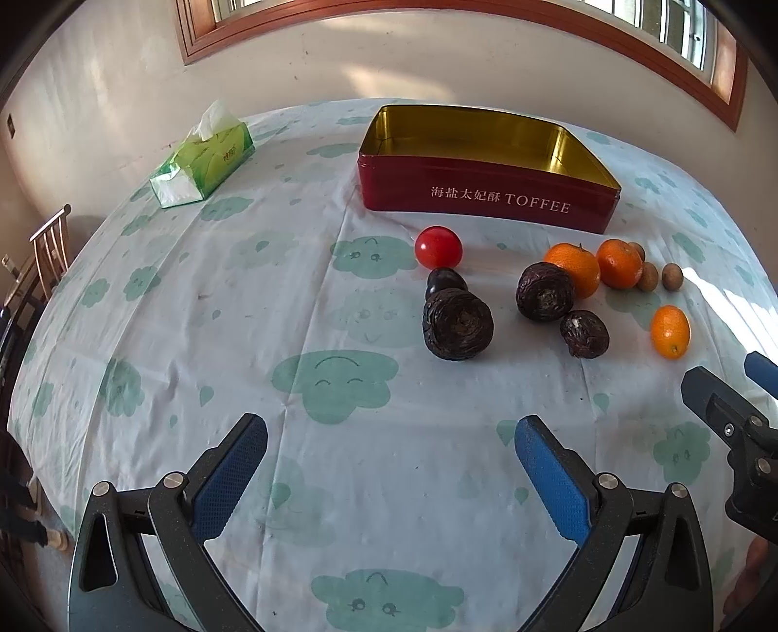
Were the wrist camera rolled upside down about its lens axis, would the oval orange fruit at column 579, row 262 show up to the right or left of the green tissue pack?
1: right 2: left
2
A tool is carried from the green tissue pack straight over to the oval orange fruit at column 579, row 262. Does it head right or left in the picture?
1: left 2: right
2
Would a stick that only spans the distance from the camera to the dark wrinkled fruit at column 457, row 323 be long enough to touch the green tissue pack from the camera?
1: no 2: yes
1
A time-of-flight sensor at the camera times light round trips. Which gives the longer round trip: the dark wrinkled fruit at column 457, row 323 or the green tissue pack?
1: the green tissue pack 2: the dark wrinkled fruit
1
